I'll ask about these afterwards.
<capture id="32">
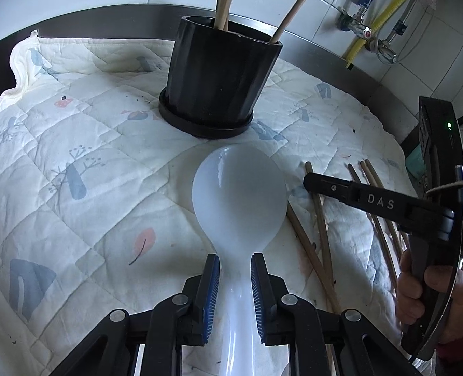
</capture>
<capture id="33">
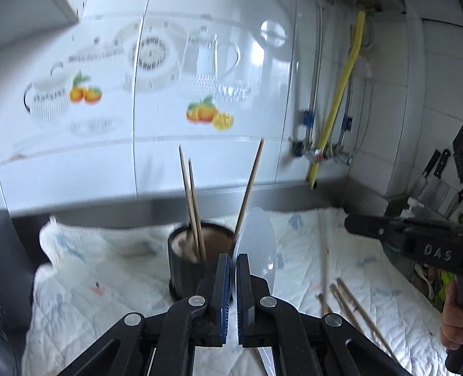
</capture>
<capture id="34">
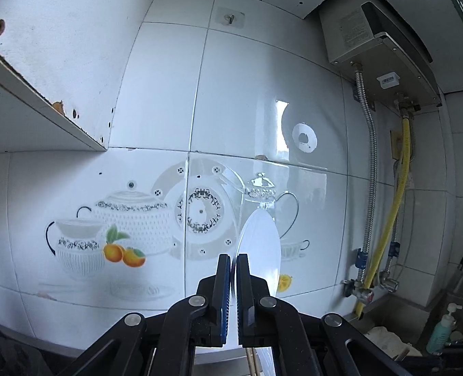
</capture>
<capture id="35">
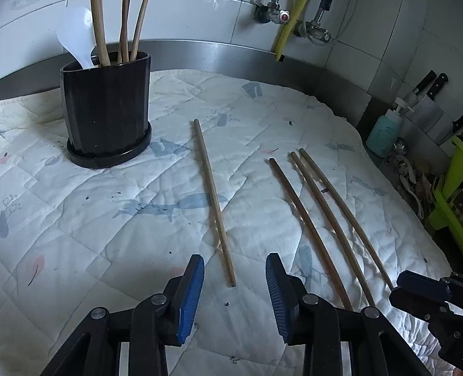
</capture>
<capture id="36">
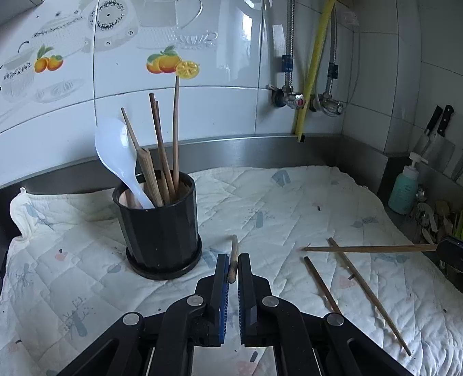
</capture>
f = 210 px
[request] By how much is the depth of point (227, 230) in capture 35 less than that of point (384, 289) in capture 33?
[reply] 15 cm
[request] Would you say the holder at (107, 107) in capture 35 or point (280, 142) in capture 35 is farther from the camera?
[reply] point (280, 142) in capture 35
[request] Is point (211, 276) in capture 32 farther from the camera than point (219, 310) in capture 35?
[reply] no
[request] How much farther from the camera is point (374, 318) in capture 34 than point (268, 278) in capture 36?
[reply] 18 cm
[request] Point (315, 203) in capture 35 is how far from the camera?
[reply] about 23 cm
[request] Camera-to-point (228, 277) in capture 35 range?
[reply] about 14 cm
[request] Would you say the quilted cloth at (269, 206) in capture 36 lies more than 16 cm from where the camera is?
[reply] yes
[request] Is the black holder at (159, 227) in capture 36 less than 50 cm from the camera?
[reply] yes
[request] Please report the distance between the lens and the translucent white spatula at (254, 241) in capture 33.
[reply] about 15 cm
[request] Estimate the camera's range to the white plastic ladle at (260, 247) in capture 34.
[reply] about 15 cm
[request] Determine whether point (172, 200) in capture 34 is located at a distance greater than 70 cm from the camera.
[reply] no
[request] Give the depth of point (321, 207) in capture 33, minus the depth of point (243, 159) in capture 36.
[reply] 15 cm
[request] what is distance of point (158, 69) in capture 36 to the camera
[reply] about 32 cm
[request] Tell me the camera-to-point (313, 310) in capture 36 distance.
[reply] about 21 cm
